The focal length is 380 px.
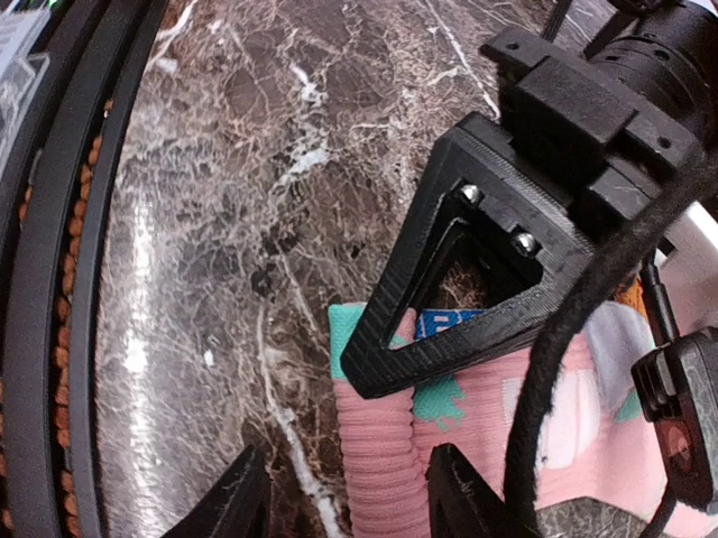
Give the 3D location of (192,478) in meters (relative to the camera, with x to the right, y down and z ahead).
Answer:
(-0.051, 0.068, 0.106)

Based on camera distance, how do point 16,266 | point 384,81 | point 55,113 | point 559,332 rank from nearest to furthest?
point 559,332 → point 16,266 → point 55,113 → point 384,81

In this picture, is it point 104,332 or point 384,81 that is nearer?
point 104,332

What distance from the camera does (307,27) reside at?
193mm

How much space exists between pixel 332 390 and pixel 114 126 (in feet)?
0.476

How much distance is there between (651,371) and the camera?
10.1 centimetres

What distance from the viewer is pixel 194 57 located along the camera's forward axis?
16.5 centimetres

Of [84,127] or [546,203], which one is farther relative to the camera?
[84,127]

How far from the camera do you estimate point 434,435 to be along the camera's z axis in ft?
0.380

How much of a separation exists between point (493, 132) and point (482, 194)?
0.061ft

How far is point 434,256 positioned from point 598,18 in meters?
0.524

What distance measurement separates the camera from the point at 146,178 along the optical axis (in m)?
0.137

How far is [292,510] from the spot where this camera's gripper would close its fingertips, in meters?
0.038

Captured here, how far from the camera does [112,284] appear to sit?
12.0cm

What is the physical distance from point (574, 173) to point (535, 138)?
1.4 cm

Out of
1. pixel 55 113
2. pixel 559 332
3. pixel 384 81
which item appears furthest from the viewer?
pixel 384 81

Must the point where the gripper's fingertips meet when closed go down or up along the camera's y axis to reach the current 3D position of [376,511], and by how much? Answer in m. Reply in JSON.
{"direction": "down", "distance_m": 0.019}

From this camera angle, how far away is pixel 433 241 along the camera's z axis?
110mm

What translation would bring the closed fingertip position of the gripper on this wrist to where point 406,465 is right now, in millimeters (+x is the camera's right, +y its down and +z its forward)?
(17, 6, 10)

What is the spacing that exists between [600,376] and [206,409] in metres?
0.161

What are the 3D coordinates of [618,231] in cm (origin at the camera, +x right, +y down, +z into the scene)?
(5.9, -0.8, 7.0)

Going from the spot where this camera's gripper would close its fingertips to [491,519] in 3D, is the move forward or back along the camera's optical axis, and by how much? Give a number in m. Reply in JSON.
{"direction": "back", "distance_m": 0.036}

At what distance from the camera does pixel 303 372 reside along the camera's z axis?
0.421 ft

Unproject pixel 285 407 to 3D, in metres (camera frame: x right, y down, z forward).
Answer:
(-0.021, 0.046, 0.122)

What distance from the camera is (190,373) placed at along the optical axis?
0.387 ft

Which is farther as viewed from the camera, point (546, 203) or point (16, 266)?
point (16, 266)

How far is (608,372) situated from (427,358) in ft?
0.344
